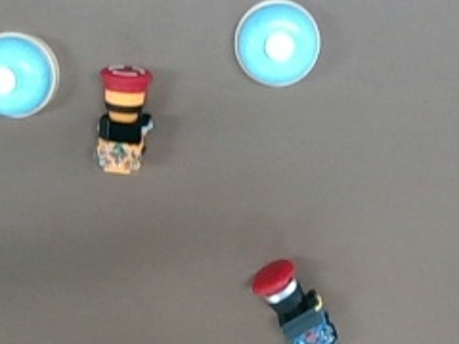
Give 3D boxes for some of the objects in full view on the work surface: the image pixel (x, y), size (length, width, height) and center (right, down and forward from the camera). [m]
toy figurine: [123, 130], [0.079, 0.039, 0.031], [-0.078, -0.040, 0.559] m

